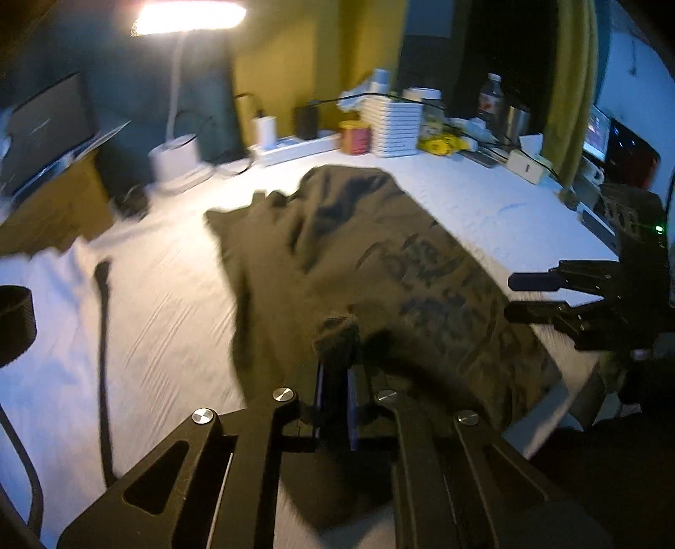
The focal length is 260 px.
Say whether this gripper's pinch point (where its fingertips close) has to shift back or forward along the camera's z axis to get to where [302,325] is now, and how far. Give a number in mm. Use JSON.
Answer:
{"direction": "forward", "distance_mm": 54}

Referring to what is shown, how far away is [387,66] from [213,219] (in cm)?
43.7

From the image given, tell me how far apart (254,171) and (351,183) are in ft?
0.669

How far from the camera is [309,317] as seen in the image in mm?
190

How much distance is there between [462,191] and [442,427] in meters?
0.400

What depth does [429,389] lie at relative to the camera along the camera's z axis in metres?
0.150

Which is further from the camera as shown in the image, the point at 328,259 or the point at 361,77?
the point at 361,77

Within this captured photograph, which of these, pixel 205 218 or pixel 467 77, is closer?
pixel 205 218

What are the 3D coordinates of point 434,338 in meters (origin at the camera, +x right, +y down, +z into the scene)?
(0.073, 0.044, 0.179)

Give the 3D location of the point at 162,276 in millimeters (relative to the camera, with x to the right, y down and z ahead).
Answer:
(-184, -2, 230)

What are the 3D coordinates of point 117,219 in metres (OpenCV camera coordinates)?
(-0.358, -0.096, 0.303)

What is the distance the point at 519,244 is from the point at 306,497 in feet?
1.175

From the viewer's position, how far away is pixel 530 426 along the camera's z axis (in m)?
0.136

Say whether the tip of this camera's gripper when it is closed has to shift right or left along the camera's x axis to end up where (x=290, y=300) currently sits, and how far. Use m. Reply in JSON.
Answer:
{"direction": "left", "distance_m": 0.036}

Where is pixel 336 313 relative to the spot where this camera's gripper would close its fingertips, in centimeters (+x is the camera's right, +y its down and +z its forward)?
(0.0, -0.9, 5.9)

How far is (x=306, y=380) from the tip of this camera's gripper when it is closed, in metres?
0.048

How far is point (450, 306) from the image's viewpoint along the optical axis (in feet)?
0.665

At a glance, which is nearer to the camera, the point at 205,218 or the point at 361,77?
the point at 205,218

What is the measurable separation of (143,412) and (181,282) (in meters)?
0.133

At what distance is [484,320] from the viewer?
19.5 cm

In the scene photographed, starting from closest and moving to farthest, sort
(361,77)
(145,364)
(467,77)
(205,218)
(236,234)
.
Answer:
(145,364) < (236,234) < (205,218) < (361,77) < (467,77)

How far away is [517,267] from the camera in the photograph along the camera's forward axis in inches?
9.99

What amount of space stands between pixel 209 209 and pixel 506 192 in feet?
1.628

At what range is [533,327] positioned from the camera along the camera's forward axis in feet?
0.649

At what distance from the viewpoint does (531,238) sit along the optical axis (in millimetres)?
292

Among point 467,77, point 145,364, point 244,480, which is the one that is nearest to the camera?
point 244,480

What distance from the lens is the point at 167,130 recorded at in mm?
330
